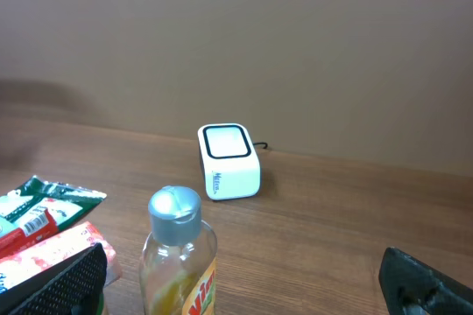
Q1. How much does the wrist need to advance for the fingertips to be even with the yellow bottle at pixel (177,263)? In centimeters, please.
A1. 5.9

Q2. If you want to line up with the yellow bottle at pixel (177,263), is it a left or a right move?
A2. left

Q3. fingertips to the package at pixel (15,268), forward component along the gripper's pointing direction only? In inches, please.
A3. 2.5

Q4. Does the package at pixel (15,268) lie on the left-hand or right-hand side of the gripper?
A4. left

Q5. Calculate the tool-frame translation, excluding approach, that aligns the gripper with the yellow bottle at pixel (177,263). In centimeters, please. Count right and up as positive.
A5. (-4.1, -6.1)

